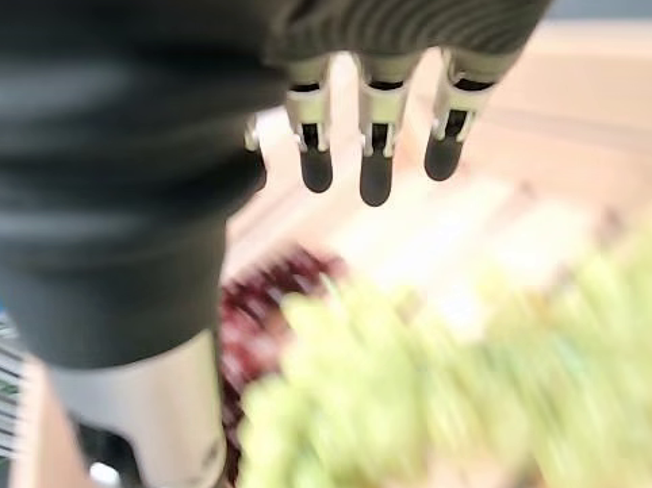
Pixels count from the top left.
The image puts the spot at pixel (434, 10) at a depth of 7.3 centimetres.
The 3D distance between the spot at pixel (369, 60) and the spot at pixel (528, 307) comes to 14.1 centimetres.
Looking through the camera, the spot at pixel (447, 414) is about 17.2 centimetres away.
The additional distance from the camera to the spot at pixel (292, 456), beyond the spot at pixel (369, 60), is 6.9 centimetres.
